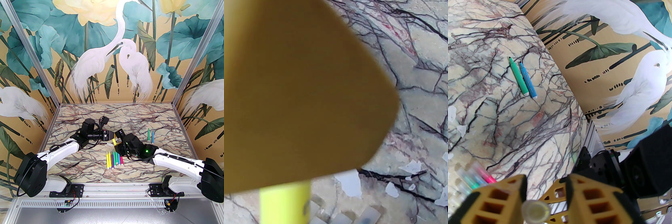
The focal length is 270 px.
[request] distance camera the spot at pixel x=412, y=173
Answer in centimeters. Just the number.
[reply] 24.6
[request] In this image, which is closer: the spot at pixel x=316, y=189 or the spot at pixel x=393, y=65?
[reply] spot at pixel x=316, y=189
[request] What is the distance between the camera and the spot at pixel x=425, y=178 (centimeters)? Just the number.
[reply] 24.1
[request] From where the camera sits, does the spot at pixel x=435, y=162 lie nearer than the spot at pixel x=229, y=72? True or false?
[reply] False
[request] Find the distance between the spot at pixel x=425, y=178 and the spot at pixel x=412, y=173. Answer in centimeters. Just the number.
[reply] 1.4
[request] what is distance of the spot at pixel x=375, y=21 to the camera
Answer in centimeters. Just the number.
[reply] 35.3
